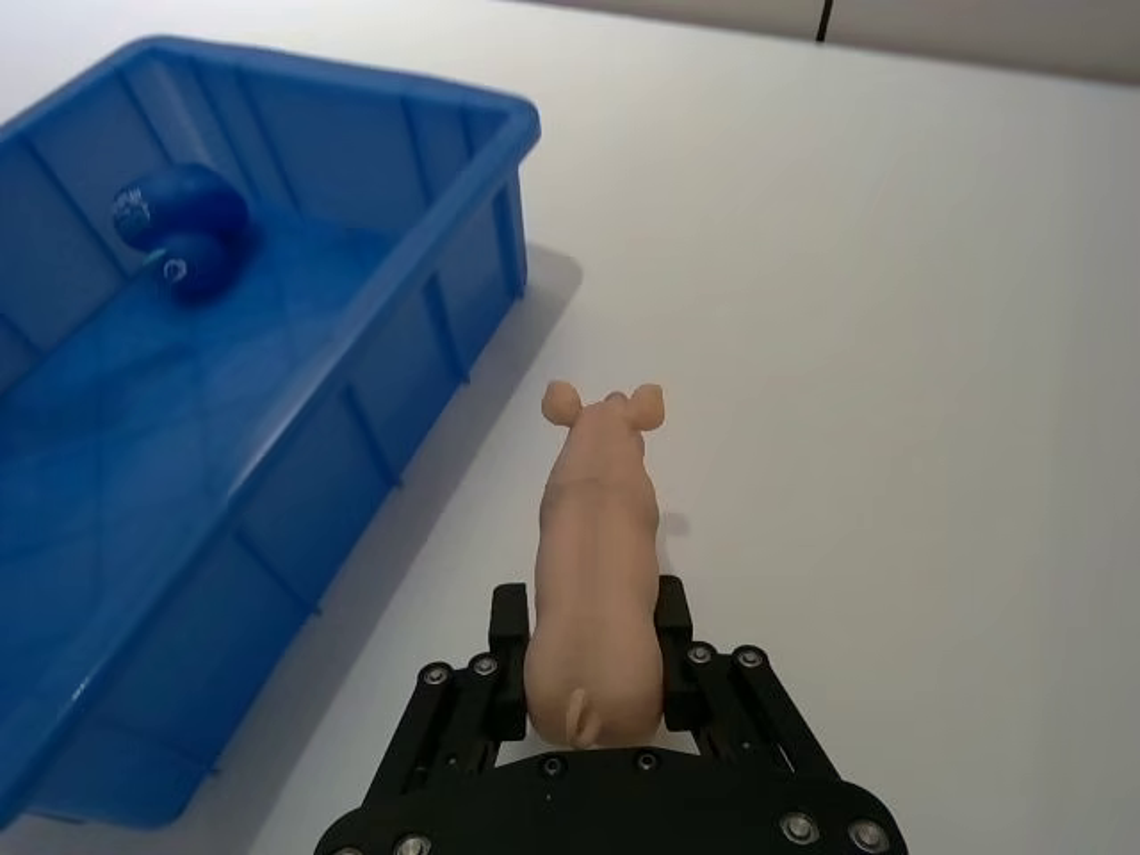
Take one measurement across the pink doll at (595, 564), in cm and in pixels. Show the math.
Real size ≈ 2.8 cm
Edges: (536, 564), (657, 565)
Size in pixels = √((657 - 536)² + (565 - 564)²) = 121 px
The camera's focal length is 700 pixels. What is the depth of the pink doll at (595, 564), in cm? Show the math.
Depth = focal length × real size / size in pixels = 700 × 2.8 / 121 = 16.2 cm
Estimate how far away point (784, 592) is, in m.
0.20
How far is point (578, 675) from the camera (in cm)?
14.1
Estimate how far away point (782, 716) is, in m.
0.13
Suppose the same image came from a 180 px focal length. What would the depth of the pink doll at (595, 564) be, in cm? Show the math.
Depth = focal length × real size / size in pixels = 180 × 2.8 / 121 = 4.2 cm
